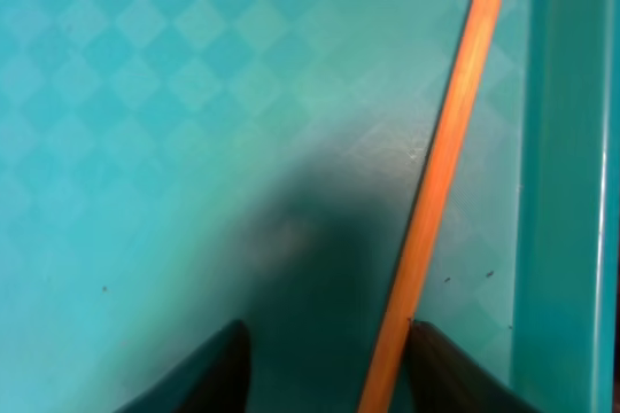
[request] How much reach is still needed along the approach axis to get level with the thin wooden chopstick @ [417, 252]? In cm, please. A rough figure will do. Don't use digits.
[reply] One centimetre.
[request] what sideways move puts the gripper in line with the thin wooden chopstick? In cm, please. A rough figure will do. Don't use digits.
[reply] Right two centimetres.
